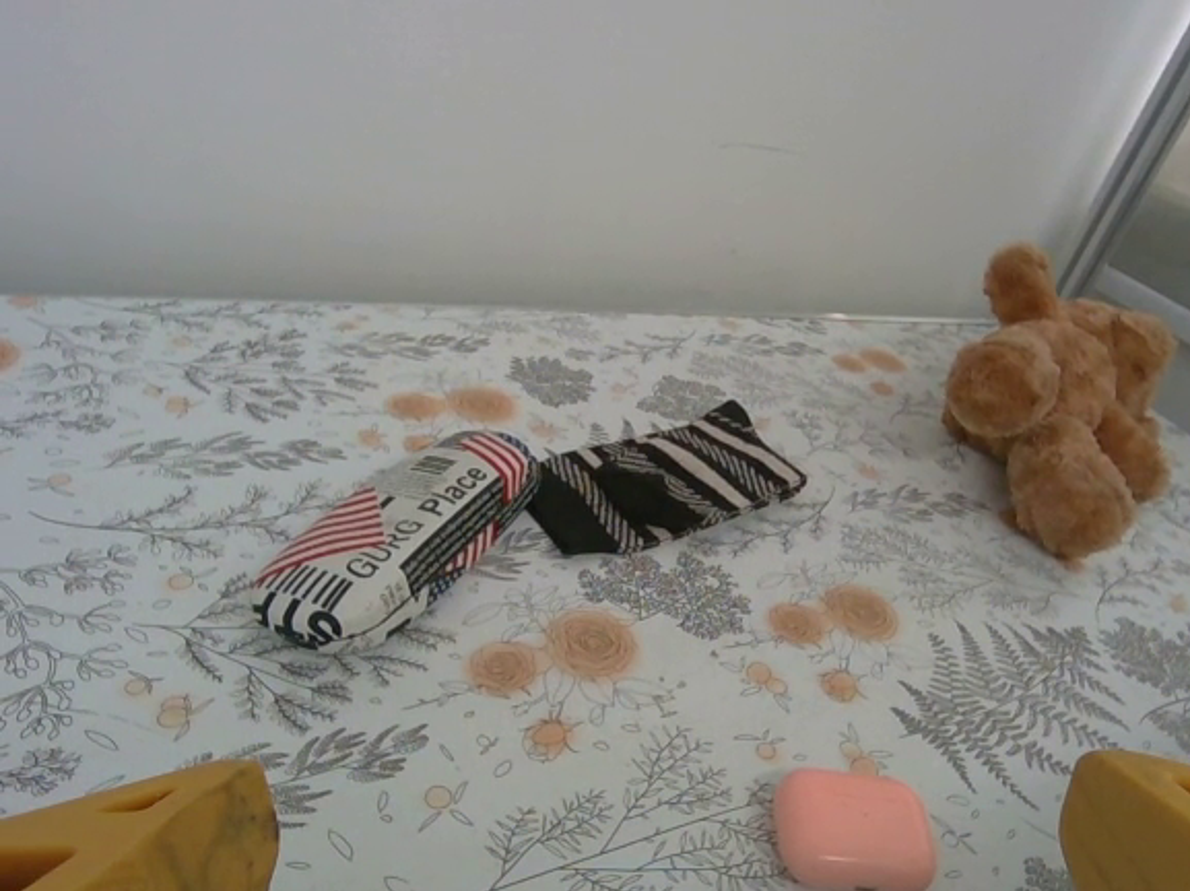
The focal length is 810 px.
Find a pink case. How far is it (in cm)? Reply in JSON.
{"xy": [854, 834], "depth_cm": 29.1}
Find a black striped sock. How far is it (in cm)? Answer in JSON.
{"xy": [625, 496], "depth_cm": 44.0}
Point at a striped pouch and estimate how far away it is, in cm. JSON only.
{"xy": [386, 551], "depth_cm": 33.0}
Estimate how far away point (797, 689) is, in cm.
36.9
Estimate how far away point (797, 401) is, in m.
0.59
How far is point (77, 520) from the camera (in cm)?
35.1
